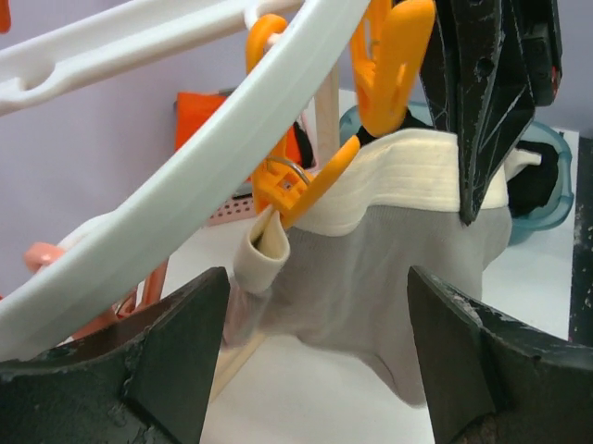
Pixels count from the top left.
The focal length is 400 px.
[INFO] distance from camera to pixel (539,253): 56.4 cm
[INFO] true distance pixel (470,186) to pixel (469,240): 3.9 cm
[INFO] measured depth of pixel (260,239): 12.6 cm
